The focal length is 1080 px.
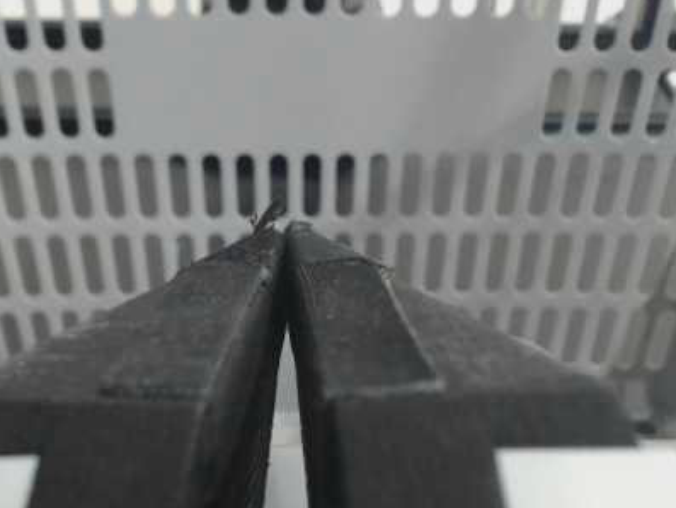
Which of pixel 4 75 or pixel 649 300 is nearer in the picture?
pixel 4 75

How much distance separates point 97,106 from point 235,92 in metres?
0.07

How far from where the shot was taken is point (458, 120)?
1.625 ft

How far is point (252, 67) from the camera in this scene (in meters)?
0.47

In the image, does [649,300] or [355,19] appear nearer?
[355,19]

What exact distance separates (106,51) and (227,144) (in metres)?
0.07

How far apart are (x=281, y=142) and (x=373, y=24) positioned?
71 millimetres

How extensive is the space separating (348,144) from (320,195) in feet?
0.12

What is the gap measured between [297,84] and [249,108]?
25 mm

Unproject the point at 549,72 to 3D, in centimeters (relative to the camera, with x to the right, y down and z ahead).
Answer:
(9.4, -8.1, 48.2)

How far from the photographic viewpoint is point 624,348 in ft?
1.89

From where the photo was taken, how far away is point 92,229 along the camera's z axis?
52.1cm

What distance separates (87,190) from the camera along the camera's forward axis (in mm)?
520

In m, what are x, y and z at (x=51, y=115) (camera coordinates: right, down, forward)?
(-0.131, -0.063, 0.490)

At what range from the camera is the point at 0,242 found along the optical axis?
0.52 m

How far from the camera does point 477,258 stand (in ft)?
1.78

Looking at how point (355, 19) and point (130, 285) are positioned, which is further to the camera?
point (130, 285)

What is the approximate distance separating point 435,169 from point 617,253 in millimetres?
109

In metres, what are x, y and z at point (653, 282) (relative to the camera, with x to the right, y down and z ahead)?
(0.158, 0.014, 0.551)

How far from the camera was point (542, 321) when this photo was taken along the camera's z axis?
0.57 m

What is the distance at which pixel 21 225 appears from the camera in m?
0.52
